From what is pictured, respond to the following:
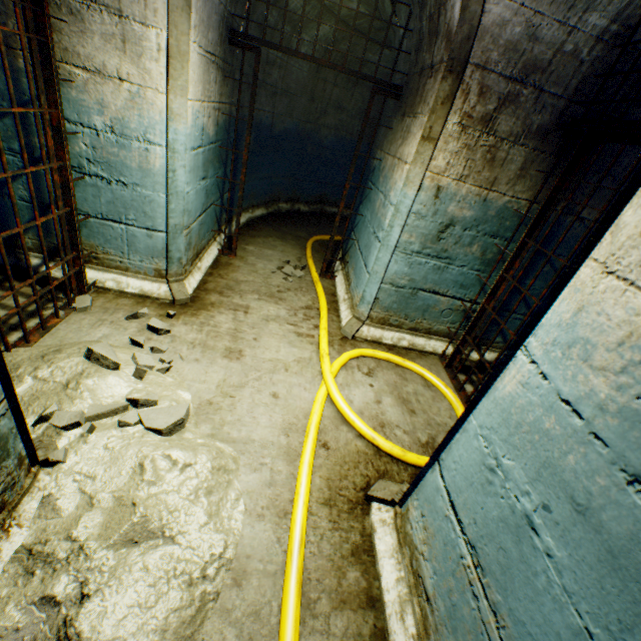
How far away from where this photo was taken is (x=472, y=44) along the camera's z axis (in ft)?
6.72

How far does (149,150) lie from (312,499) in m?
2.61

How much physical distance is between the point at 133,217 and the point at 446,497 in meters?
2.87

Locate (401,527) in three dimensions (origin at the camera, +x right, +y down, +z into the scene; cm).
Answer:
(40, 103, 160)

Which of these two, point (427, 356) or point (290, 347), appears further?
point (427, 356)

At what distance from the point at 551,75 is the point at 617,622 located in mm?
2862

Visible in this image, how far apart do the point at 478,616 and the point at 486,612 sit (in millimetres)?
47

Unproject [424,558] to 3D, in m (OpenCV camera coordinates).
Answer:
(0.44, 1.02, 1.37)

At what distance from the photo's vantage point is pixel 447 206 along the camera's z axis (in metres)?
2.63

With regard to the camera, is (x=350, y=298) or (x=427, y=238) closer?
(x=427, y=238)

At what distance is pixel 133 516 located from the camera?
1403 mm

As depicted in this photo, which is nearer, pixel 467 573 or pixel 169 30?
pixel 467 573

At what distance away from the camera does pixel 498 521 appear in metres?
1.04

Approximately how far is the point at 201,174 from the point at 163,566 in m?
2.91

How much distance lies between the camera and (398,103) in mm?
3252

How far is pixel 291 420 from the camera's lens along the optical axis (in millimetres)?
2189

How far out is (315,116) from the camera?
586 cm

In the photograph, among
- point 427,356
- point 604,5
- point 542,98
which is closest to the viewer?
point 604,5

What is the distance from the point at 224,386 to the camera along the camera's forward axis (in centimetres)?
229

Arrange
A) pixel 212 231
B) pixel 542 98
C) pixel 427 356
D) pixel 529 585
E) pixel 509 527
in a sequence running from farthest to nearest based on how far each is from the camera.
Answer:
pixel 212 231 > pixel 427 356 > pixel 542 98 > pixel 509 527 > pixel 529 585

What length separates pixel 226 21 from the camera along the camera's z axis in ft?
8.99

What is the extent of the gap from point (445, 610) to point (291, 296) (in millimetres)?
2875

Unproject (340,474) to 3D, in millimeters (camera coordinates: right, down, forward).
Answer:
(119, 933, 1945)
